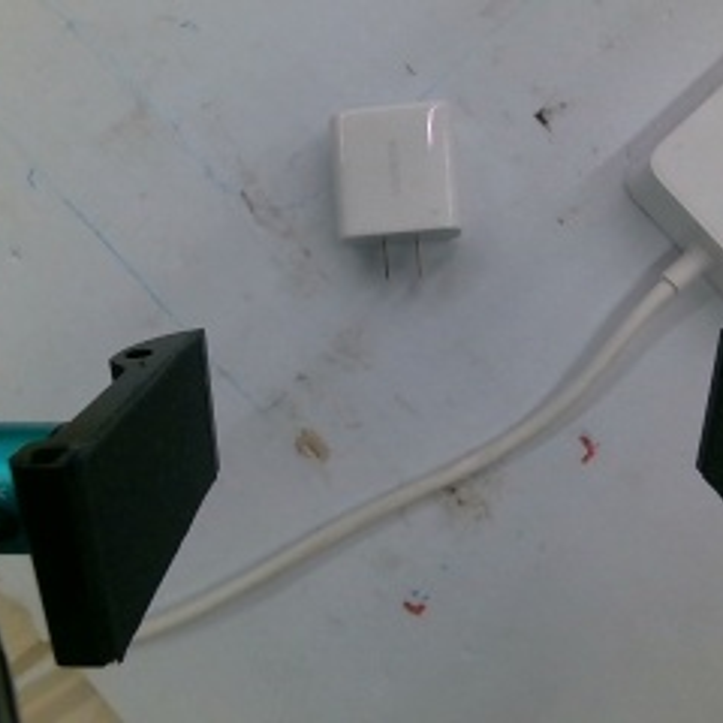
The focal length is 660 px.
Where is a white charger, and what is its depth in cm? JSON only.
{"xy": [393, 149], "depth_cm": 24.3}
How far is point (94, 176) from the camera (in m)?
0.277
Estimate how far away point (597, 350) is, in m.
0.263
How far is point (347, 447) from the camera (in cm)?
27.1
